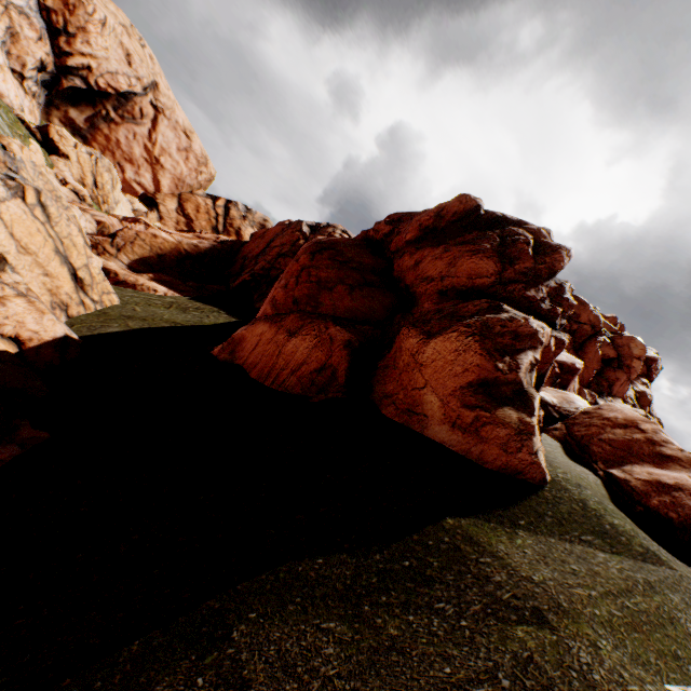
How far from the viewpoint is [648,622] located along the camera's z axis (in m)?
3.39

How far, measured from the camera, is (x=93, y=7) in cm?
3919

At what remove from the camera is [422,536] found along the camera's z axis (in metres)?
4.55

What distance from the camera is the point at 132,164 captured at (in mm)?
49656

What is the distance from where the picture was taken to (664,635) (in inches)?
131

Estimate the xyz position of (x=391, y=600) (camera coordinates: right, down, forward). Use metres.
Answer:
(0.49, 2.71, 3.66)

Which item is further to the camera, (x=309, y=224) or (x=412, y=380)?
(x=309, y=224)

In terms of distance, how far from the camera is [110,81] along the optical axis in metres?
43.3

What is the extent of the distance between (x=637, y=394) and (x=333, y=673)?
2955 inches

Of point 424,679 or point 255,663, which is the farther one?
point 255,663

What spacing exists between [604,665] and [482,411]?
3896mm

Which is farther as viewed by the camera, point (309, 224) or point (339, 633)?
point (309, 224)

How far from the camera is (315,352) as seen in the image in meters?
10.7

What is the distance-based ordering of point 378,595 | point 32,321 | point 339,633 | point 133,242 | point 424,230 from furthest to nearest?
point 133,242 → point 32,321 → point 424,230 → point 378,595 → point 339,633

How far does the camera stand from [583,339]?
147 ft

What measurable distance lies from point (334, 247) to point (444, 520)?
34.1 feet

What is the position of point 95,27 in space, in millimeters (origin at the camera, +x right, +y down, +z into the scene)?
(-28734, -36554, 39719)

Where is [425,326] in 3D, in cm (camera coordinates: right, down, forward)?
(196, -46, 842)

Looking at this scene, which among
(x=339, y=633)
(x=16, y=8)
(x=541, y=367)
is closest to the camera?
(x=339, y=633)

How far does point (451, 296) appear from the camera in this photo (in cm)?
974

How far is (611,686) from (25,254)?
20.8 metres

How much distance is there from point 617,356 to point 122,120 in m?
79.6

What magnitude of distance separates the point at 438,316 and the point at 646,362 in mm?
77428
